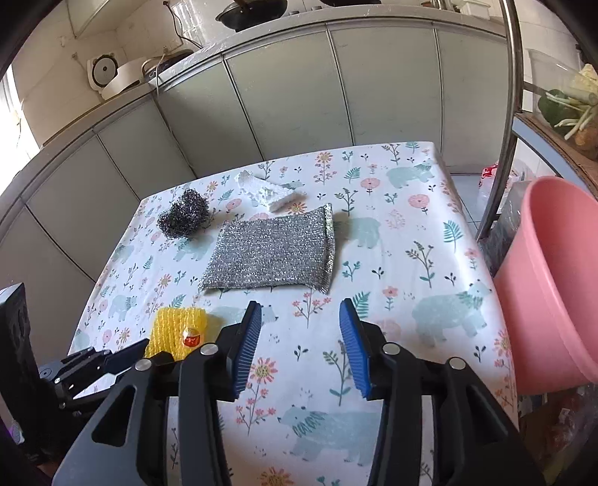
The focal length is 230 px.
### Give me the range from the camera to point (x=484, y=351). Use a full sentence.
The estimated depth of point (x=484, y=351) from the camera is 0.102 metres.

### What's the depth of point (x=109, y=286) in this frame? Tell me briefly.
The camera is separated from point (x=109, y=286) by 0.261 metres.

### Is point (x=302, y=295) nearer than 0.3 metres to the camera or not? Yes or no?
yes

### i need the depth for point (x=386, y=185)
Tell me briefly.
The depth at point (x=386, y=185) is 0.237 metres.

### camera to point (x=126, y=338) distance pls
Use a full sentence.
As far as I can tell, point (x=126, y=338) is 0.192 metres from the camera.

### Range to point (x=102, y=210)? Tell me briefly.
Point (x=102, y=210) lies at roughly 0.556 metres from the camera.

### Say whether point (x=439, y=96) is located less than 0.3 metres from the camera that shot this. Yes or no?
no

